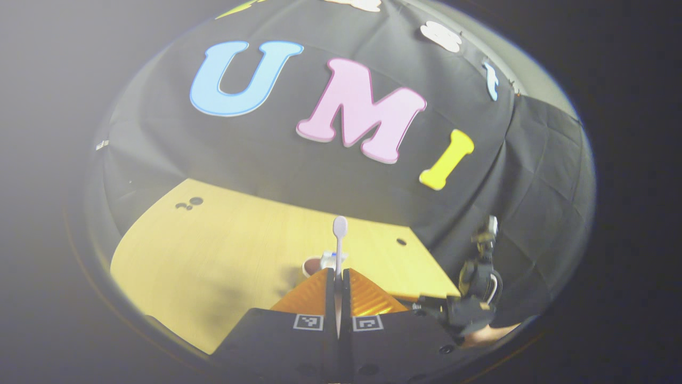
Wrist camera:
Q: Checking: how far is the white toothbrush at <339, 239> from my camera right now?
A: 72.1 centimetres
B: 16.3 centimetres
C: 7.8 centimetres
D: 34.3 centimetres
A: B
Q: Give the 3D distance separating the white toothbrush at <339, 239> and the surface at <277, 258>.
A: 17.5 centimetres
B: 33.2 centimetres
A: B
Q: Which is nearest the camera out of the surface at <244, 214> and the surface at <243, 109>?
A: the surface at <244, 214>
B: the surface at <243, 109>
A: B
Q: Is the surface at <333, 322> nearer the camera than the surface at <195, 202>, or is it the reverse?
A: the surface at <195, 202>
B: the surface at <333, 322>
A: B
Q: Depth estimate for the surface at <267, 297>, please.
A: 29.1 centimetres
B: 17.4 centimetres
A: A
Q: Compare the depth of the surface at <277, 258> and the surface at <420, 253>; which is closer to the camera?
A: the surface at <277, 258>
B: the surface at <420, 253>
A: A
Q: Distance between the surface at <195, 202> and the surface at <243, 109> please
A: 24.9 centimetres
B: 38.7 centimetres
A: B
